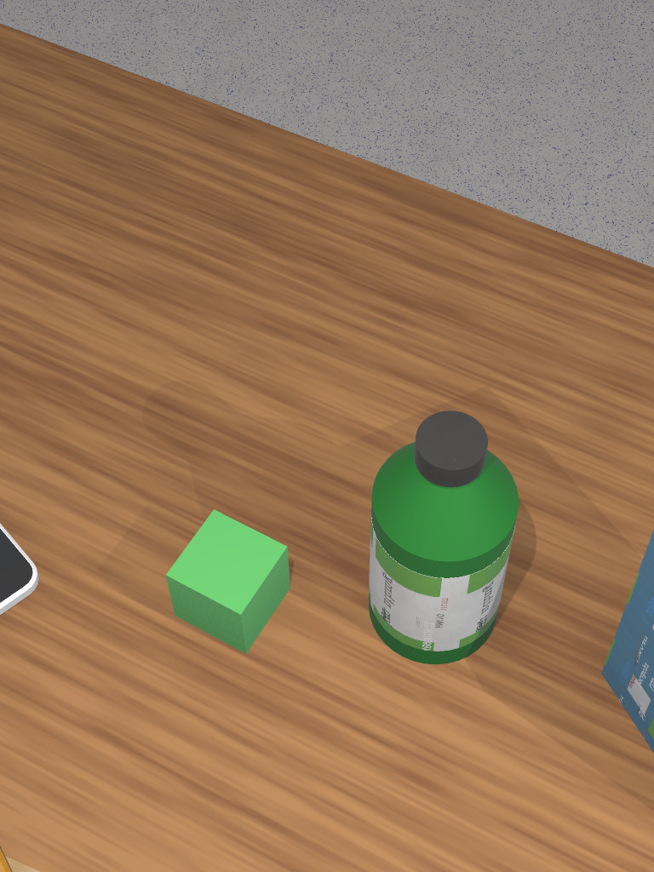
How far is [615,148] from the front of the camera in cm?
214.7

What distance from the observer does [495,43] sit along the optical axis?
7.521ft

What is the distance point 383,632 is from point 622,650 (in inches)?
4.55

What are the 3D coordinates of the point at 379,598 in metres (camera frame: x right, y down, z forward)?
(0.025, 0.077, 0.648)

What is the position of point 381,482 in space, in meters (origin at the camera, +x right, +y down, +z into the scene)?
(0.024, 0.020, 0.602)

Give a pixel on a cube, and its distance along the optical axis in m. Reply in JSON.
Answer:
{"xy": [229, 581], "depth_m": 0.650}

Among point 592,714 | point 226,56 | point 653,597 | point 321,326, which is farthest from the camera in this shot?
point 226,56

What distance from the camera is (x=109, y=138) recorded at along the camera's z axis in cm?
88.2

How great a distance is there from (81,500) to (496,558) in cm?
24.1

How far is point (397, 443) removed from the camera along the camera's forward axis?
745mm

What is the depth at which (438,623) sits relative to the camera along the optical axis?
63.4 cm

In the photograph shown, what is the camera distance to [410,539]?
58.7cm

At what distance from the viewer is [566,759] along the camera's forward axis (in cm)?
64.2

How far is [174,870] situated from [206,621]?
0.119 metres

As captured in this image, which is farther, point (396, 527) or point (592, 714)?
point (592, 714)

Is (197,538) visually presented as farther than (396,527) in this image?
Yes

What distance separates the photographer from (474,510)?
0.580 meters

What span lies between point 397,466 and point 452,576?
0.178ft
